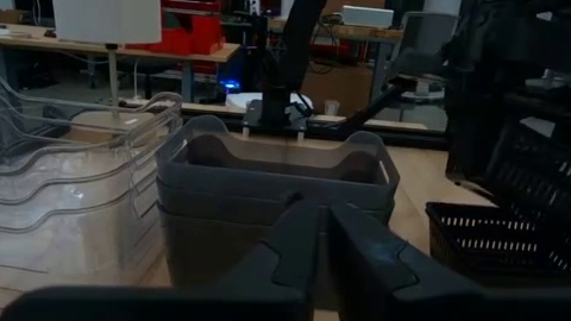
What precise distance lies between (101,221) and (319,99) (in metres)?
2.65

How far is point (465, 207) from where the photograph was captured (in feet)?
1.38

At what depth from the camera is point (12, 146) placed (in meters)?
0.60

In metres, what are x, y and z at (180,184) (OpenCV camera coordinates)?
(-0.083, 0.019, 0.308)

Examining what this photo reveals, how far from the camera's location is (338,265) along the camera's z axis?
9.1cm

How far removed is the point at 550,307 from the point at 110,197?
0.34 metres

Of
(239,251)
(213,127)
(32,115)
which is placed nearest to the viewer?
(239,251)

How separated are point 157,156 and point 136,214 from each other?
8.5 centimetres

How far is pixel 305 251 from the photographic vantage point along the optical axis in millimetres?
72

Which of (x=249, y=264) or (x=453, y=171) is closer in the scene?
(x=249, y=264)

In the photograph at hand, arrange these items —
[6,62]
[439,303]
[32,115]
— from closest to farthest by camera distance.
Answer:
[439,303] → [32,115] → [6,62]

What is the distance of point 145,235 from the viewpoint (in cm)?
38.8

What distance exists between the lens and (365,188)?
29.6 cm

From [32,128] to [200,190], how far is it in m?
0.51

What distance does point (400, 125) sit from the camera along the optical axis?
905 millimetres

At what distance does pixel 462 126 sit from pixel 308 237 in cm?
32.0

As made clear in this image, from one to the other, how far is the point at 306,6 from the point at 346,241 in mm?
592

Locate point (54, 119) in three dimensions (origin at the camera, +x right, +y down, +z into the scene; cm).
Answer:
(-40.7, -7.2, 67.9)

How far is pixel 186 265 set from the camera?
13.47 inches

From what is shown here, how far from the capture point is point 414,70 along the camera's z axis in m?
0.34

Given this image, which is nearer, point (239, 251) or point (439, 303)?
point (439, 303)

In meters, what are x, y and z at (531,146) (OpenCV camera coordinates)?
(0.216, -0.012, 0.332)
